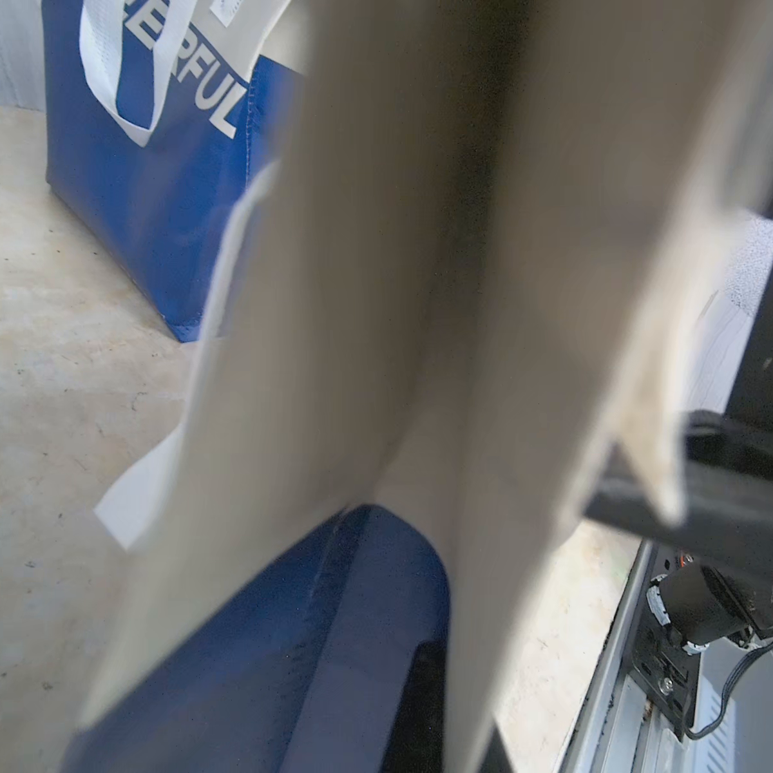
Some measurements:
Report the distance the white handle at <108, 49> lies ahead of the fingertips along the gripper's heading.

Approx. 25.9 centimetres.

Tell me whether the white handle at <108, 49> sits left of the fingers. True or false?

True.

